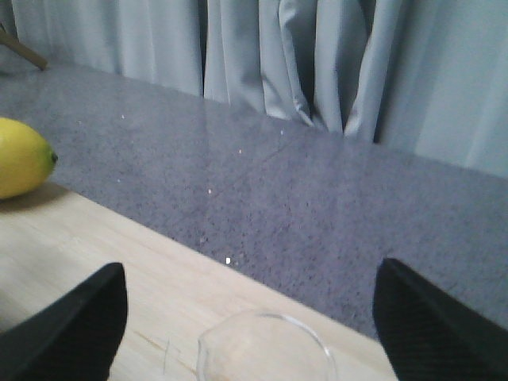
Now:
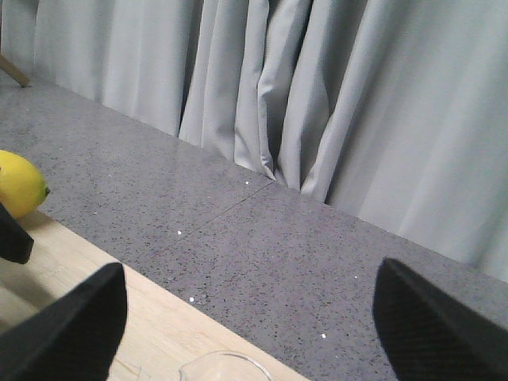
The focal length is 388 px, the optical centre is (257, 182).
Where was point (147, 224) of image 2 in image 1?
[174, 186]
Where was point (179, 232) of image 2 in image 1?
[210, 191]
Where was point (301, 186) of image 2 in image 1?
[344, 127]
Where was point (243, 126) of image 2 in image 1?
[269, 68]
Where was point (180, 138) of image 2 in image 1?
[205, 97]
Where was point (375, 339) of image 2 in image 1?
[453, 286]
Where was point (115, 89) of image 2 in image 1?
[132, 56]
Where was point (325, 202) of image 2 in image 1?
[374, 140]
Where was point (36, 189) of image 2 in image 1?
[41, 156]
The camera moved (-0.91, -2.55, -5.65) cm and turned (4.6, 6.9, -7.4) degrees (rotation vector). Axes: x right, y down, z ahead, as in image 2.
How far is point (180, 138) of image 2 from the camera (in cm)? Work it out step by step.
Same point in image 1: (205, 97)
Lens distortion: small
Without the rotation = (205, 97) rotated by (-4.6, -6.9, 7.4) degrees = (167, 119)
Parallax in y = 119 - 138 = -19 px
Pixels from centre = 119 - 182 = -63 px
Depth = (focal length * move down - pixels from centre * move ahead) / parallax = (388 * (-2.55) - (-63) * (-5.65)) / (-19) = (-989.4 - 355.95) / (-19) = -1345.35 / (-19) = 70.8 cm
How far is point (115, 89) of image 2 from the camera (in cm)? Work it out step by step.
Same point in image 1: (132, 56)
Lens distortion: small
Without the rotation = (132, 56) rotated by (-4.6, -6.9, 7.4) degrees = (98, 67)
Parallax in y = 67 - 89 = -22 px
Pixels from centre = 67 - 182 = -115 px
Depth = (focal length * move down - pixels from centre * move ahead) / parallax = (388 * (-2.55) - (-115) * (-5.65)) / (-22) = (-989.4 - 649.75) / (-22) = -1639.15 / (-22) = 74.5 cm
